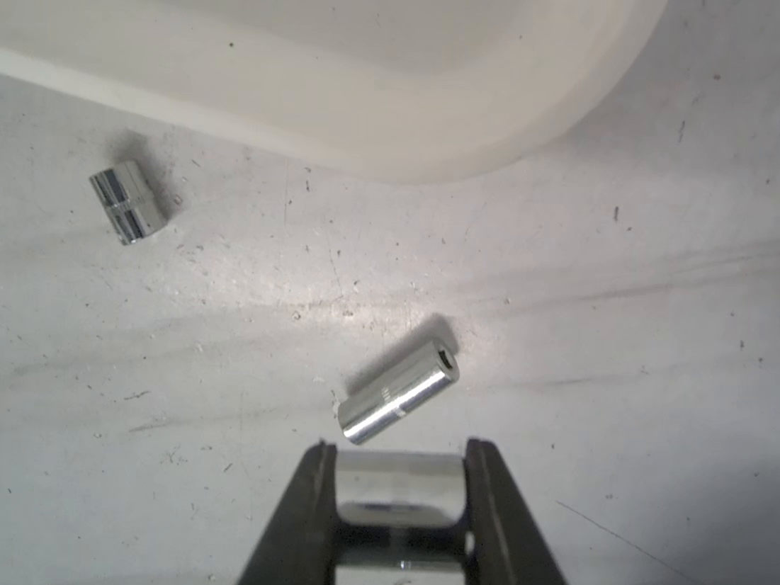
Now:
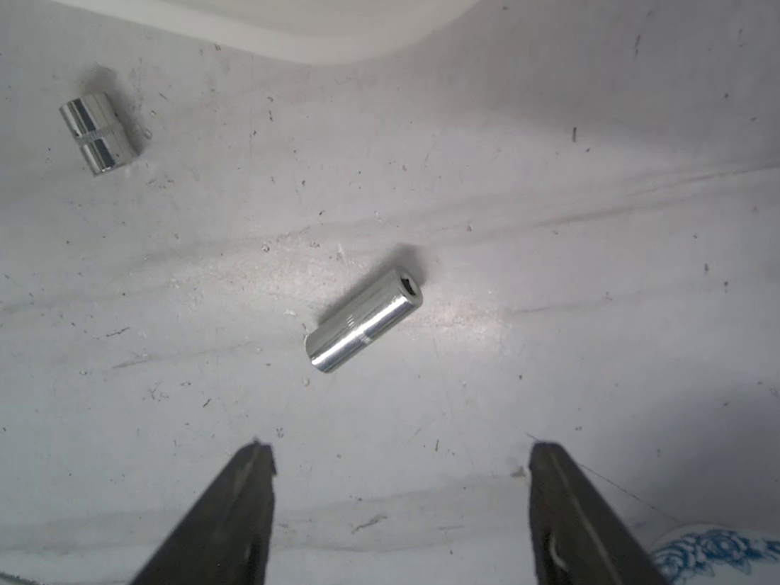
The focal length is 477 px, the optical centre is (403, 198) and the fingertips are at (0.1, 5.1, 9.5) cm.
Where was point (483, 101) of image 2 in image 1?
[526, 179]
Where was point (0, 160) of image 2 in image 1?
[18, 221]
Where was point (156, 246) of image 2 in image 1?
[182, 310]
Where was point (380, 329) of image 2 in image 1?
[416, 403]
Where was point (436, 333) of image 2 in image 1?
[469, 403]
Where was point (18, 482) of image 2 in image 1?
[22, 545]
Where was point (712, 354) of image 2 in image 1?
[744, 426]
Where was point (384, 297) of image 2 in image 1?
[421, 371]
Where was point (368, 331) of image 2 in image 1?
[403, 404]
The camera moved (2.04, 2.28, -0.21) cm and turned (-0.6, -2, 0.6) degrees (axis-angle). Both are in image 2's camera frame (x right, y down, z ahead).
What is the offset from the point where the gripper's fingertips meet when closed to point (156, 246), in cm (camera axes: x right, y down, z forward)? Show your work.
Same point in image 1: (182, 310)
Lens distortion: small
Corrected for the turn = (182, 310) rotated by (0.6, 2, -0.6) degrees = (204, 305)
Disparity in y = 305 - 246 = 59 px
Pixels from centre = 305 - 198 = 107 px
Depth = (focal length × move down - pixels from centre × move ahead) / disparity = (477 × 2.28 - 107 × (-0.21)) / 59 = (1087.56 - (-22.47)) / 59 = 1110.03 / 59 = 18.8 cm
Right of the camera ≈ -9.7 cm
Down from the camera ≈ 1.7 cm
Offset = (right, down, depth) - fingertips = (-9.7, 1.7, 18.8) - (0.1, 5.1, 9.5) = (-9.8, -3.4, 9.3) cm
Between the fingers? no
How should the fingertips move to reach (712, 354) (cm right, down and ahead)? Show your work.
Same point in image 1: (744, 426)
Lens distortion: small
Corrected for the turn = (744, 426) rotated by (0.6, 2, -0.6) degrees = (770, 422)
Disparity in y = 422 - 354 = 68 px
Pixels from centre = 422 - 198 = 224 px
Depth = (focal length × move down - pixels from centre × move ahead) / disparity = (477 × 2.28 - 224 × (-0.21)) / 68 = (1087.56 - (-47.04)) / 68 = 1134.6 / 68 = 16.7 cm
Right of the camera ≈ 10.8 cm
Down from the camera ≈ 5.1 cm
Offset = (right, down, depth) - fingertips = (10.8, 5.1, 16.7) - (0.1, 5.1, 9.5) = (10.7, 0.0, 7.2) cm
Between the fingers? no
